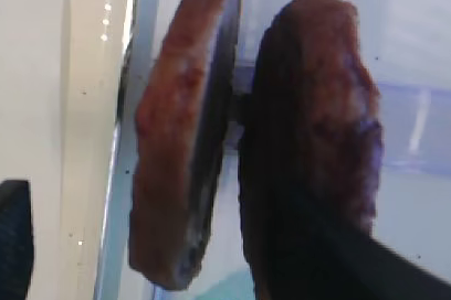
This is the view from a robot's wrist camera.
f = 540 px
### Which is closest to the pincers, the darker patty seen at (314, 131) or the lighter patty seen at (177, 167)?
A) the darker patty
B) the lighter patty
B

